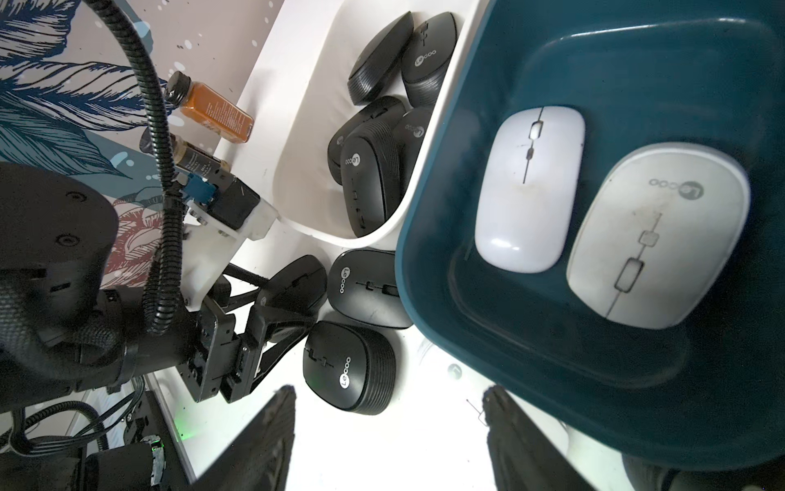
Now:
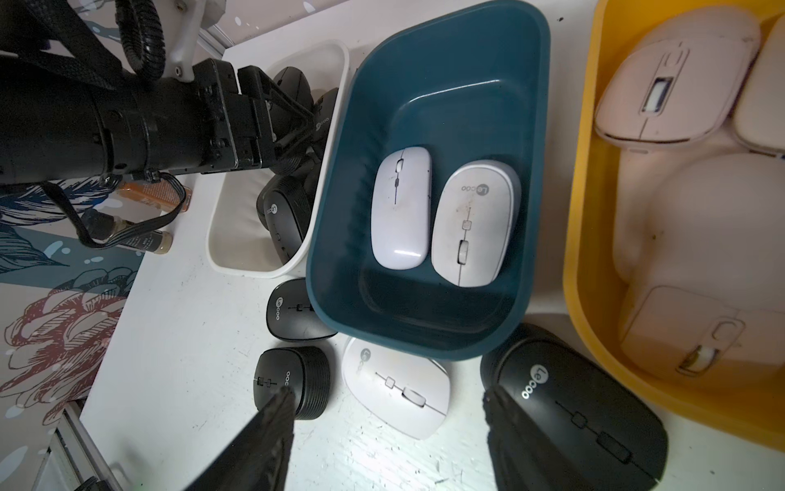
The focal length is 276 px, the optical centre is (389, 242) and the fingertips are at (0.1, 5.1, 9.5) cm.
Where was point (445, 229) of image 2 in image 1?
[606, 236]
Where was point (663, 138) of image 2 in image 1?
out of view
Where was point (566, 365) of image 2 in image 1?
out of view
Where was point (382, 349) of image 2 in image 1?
[472, 372]
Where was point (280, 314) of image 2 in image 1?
[345, 286]
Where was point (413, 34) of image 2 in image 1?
out of view
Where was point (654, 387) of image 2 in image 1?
out of view
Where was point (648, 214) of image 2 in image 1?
out of view
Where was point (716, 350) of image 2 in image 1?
out of view
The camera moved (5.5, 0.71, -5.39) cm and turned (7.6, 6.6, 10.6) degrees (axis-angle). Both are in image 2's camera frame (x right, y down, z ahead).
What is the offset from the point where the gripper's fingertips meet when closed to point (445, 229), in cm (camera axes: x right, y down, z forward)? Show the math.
Match in image 1: (606, 236)
Lens distortion: small
With the camera's turn undone = (606, 236) rotated by (-7.6, -6.6, -10.6) degrees = (557, 238)
Disparity in x = 557 - 445 = 112 px
Pixels from centre = 557 - 389 = 168 px
Depth = (focal length * move right - pixels from centre * move ahead) / disparity = (276 * 5.5 - 168 * (-5.39)) / 112 = (1518 - (-905.52)) / 112 = 2423.52 / 112 = 21.6 cm
Right of the camera = (x - centre x) * depth / focal length = (445 - 389) * 21.6 / 276 = 4.4 cm
Down from the camera = (y - centre y) * depth / focal length = (229 - 242) * 21.6 / 276 = -1.0 cm
Offset = (right, down, depth) - fingertips = (4.4, -1.0, 21.6) - (0.1, 5.1, 9.5) = (4.3, -6.1, 12.1) cm
Would the fingertips close on that exact spot? no
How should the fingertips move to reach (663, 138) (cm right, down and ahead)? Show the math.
Match in image 1: out of view, so can't triangulate
Depth by eye: about 15.2 cm
Right of the camera: about 15.2 cm
Down from the camera: about -5.4 cm
Offset = (right, down, depth) - fingertips = (15.2, -5.4, 15.2) - (0.1, 5.1, 9.5) = (15.1, -10.5, 5.7) cm
Would the fingertips close on that exact spot? no
